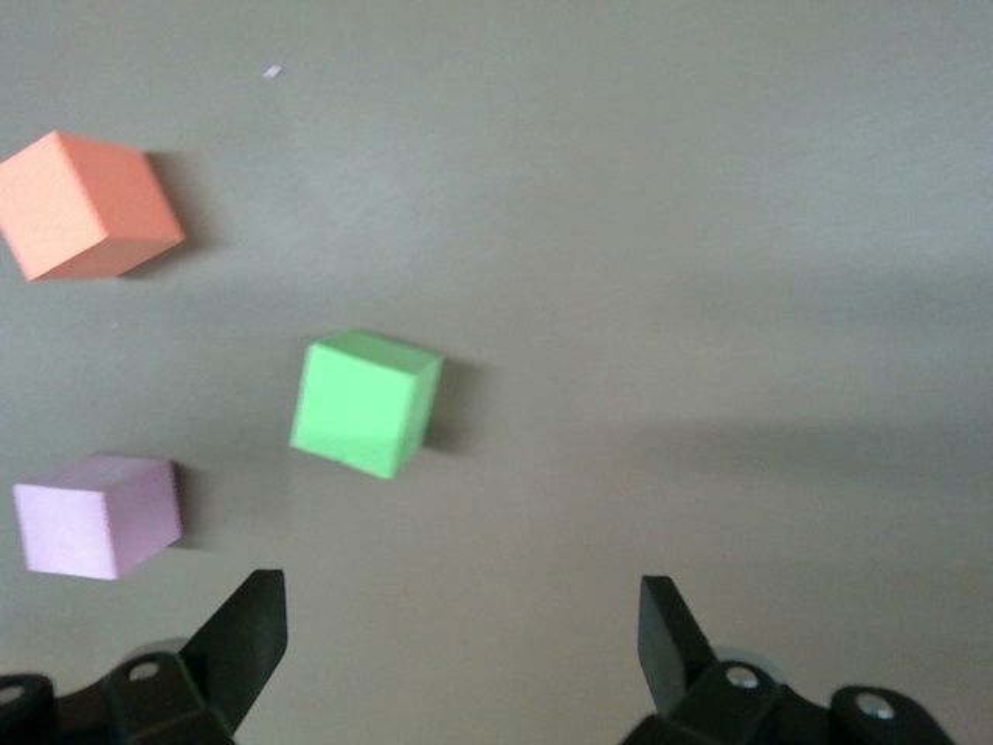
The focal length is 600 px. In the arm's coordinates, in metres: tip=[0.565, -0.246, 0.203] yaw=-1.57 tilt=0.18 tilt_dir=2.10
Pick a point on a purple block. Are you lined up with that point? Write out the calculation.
Purple block: pixel (101, 512)
Where the gripper would land: (537, 419)
Gap right in the image ~ -0.262 m
Gap up in the image ~ -0.050 m
Image right, in the arm's axes = (cos(yaw), sin(yaw)) = (cos(-1.57), sin(-1.57)) = (0.001, -1.000)
Image up, in the arm's axes = (-sin(yaw), cos(yaw)) = (1.000, 0.001)
Move = gap right * image right + gap up * image up = -0.262 * (0.001, -1.000) + (-0.050) * (1.000, 0.001) = (-0.050, 0.262) m
Goal = tip + move = (0.565, -0.246) + (-0.050, 0.262) = (0.515, 0.016) m
Distance to move = sqrt((-0.050)**2 + 0.262**2) = 0.267 m
Lined up (within 0.02 m)? 0.267 >= 0.02, so no
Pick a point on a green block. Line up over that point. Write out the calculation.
Green block: pixel (366, 384)
Where the gripper would land: (537, 419)
Gap right in the image ~ -0.084 m
Gap up in the image ~ 0.033 m
Image right, in the arm's axes = (cos(yaw), sin(yaw)) = (cos(-1.57), sin(-1.57)) = (0.001, -1.000)
Image up, in the arm's axes = (-sin(yaw), cos(yaw)) = (1.000, 0.001)
Move = gap right * image right + gap up * image up = -0.084 * (0.001, -1.000) + 0.033 * (1.000, 0.001) = (0.033, 0.084) m
Goal = tip + move = (0.565, -0.246) + (0.033, 0.084) = (0.598, -0.162) m
Distance to move = sqrt(0.033**2 + 0.084**2) = 0.090 m
Lined up before moving (within 0.02 m)? 0.090 >= 0.02, so no
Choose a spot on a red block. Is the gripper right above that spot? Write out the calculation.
Red block: pixel (84, 205)
Where the gripper would land: (537, 419)
Gap right in the image ~ -0.233 m
Gap up in the image ~ 0.129 m
Image right, in the arm's axes = (cos(yaw), sin(yaw)) = (cos(-1.57), sin(-1.57)) = (0.001, -1.000)
Image up, in the arm's axes = (-sin(yaw), cos(yaw)) = (1.000, 0.001)
Move = gap right * image right + gap up * image up = -0.233 * (0.001, -1.000) + 0.129 * (1.000, 0.001) = (0.129, 0.233) m
Goal = tip + move = (0.565, -0.246) + (0.129, 0.233) = (0.694, -0.013) m
Distance to move = sqrt(0.129**2 + 0.233**2) = 0.266 m
Lined up (within 0.02 m)? 0.266 >= 0.02, so no
